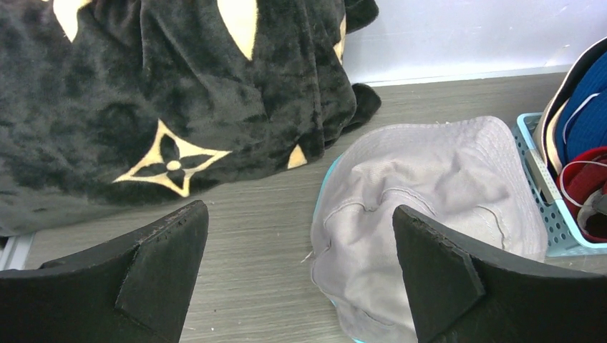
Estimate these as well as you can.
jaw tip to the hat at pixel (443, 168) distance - 15cm
